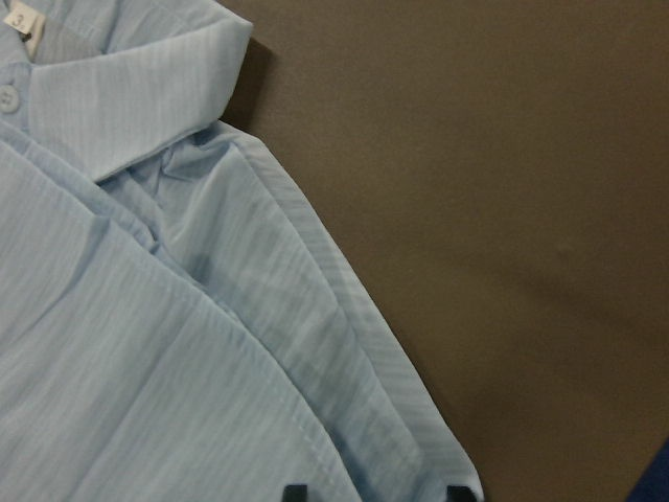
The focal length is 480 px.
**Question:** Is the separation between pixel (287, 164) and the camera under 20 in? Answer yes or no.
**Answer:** Yes.

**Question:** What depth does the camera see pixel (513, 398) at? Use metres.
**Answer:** 0.153 m.

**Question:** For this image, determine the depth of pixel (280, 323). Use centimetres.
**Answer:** 17.2 cm.

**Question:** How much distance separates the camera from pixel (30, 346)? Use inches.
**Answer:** 7.6 in.

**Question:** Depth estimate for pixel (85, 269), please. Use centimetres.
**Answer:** 19.2 cm.

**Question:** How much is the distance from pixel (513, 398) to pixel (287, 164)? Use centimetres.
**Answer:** 11.2 cm.

